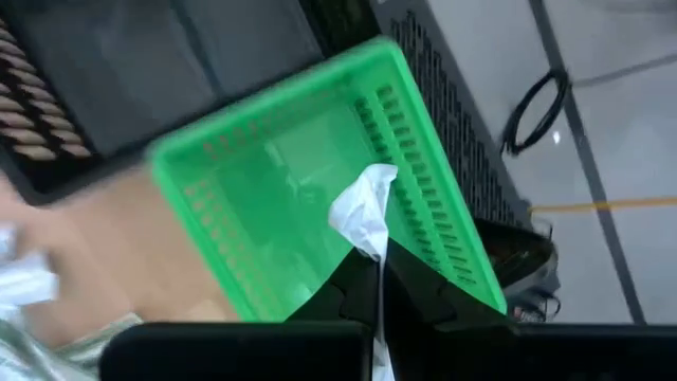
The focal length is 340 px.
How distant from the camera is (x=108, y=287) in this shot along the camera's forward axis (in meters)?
0.169

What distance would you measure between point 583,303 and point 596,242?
257mm

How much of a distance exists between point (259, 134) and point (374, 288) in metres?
0.120

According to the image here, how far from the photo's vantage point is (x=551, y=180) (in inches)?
50.82

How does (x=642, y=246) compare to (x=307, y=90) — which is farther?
(x=642, y=246)

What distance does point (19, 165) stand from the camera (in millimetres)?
115

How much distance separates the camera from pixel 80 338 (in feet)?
0.549

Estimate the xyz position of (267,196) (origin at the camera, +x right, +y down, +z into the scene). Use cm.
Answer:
(-4.1, 0.2, 18.7)

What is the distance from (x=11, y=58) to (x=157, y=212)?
0.084 m

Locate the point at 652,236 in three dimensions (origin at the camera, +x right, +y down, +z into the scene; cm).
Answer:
(137.8, 19.8, 150.4)

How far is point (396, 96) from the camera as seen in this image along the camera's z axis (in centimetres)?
15.9

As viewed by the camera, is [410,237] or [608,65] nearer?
[410,237]

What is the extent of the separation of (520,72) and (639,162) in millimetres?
714

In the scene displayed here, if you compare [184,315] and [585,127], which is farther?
[585,127]

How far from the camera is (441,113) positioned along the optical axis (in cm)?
52.7

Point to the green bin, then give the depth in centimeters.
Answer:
(264, 181), 18.6 centimeters

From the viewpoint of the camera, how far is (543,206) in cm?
128.6

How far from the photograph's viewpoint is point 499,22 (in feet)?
3.824
